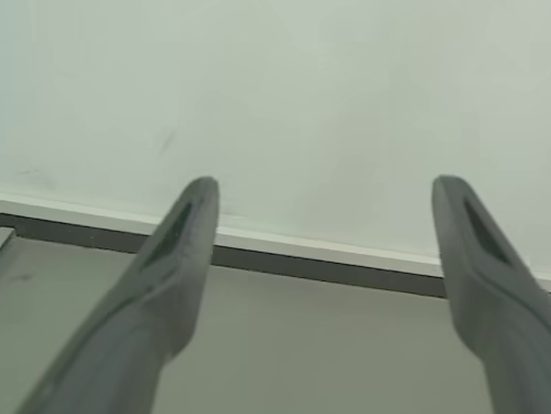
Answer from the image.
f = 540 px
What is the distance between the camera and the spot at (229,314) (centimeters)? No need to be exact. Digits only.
75
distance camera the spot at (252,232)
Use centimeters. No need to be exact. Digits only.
78
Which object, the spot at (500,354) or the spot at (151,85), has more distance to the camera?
spot at (151,85)
